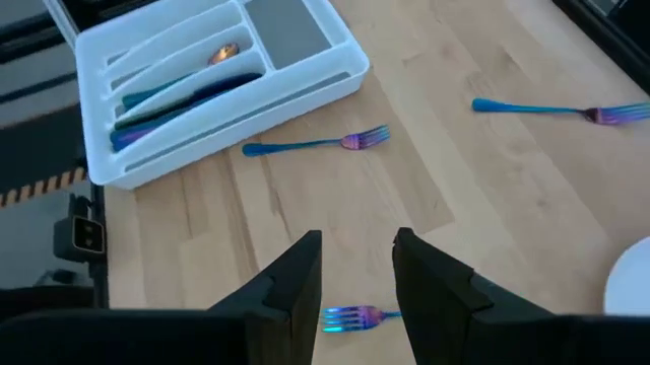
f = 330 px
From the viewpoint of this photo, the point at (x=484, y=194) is 38.9 cm away.
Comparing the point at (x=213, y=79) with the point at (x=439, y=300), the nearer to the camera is the point at (x=439, y=300).
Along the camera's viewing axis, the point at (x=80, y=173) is 151.5 cm out.
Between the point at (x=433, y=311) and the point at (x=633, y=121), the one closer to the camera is the point at (x=433, y=311).
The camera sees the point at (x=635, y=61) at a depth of 42.2 cm.
